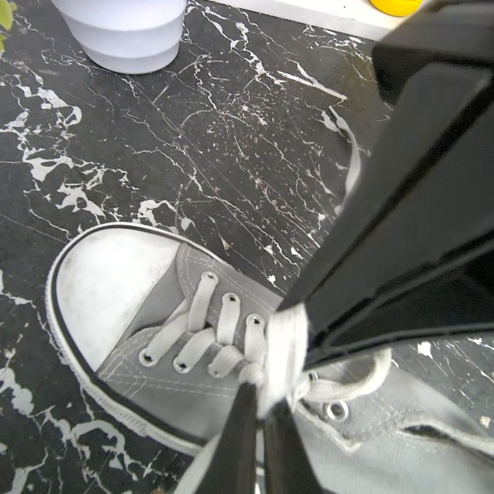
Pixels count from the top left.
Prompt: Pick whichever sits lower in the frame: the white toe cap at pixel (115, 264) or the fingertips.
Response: The fingertips.

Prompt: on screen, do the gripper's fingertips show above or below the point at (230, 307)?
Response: Below.

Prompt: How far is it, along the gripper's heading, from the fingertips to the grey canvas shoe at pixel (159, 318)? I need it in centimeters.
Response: 4.1 cm.

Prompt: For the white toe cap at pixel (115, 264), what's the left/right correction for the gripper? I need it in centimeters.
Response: 7.4 cm to the left.

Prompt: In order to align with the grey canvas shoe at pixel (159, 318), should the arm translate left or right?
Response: Left.

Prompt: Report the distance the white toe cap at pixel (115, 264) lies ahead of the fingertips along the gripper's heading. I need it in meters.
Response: 0.057 m.

